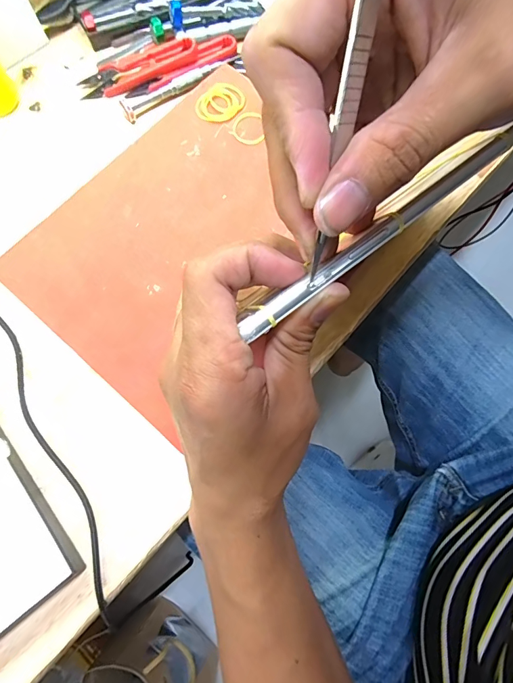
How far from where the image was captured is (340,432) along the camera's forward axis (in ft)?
3.161

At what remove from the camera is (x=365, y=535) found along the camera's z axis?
0.373 metres

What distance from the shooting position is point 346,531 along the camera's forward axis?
1.184 feet

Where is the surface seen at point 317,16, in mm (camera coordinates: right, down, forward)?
(16, -87, 105)

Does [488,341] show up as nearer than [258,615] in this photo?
No

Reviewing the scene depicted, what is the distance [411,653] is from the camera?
0.333 m

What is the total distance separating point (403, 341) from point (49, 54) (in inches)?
16.73

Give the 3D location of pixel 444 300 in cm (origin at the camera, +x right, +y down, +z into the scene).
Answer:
(19.5, -4.3, 41.0)

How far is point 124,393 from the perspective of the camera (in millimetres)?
253

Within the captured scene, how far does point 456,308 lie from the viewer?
40.6 cm

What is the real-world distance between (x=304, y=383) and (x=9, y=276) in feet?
0.745

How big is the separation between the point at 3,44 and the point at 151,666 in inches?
30.47

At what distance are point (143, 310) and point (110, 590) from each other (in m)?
0.170

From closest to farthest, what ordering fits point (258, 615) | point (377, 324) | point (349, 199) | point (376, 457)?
1. point (349, 199)
2. point (258, 615)
3. point (377, 324)
4. point (376, 457)

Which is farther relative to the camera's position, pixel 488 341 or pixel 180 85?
pixel 488 341

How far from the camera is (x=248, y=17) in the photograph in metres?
0.328

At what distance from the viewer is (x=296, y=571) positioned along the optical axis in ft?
0.689

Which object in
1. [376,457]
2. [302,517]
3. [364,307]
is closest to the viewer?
[364,307]

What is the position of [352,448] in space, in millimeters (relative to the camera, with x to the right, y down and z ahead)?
(233, 258, 954)

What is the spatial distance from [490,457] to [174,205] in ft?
1.193

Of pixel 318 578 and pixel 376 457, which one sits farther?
pixel 376 457

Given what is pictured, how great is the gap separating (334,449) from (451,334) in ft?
2.034

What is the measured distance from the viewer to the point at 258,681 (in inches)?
7.61
